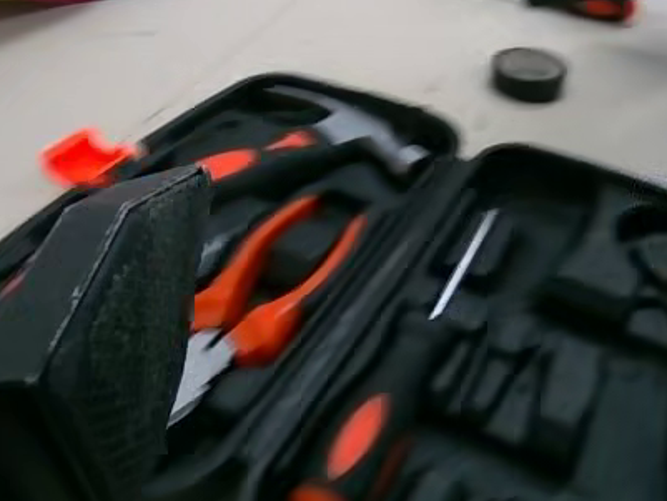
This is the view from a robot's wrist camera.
If I'm looking through this camera, how far away is the spot at pixel (102, 212)? Roughly is fine.
=> about 75 mm
Which is nearer in depth, the spot at pixel (578, 104) or the spot at pixel (183, 263)?
=> the spot at pixel (183, 263)
checking depth order, the spot at pixel (298, 238) or the spot at pixel (98, 376) nearer the camera?
=> the spot at pixel (98, 376)
The spot at pixel (278, 225) closer than 120 mm to the lens? Answer yes or no.
=> no
Distance from the spot at pixel (183, 263) to the spot at pixel (278, 225)? Roughly is fine.
=> about 202 mm
Has the spot at pixel (469, 455) got more than 440 mm of space between it and the camera? Answer yes or no.
=> no
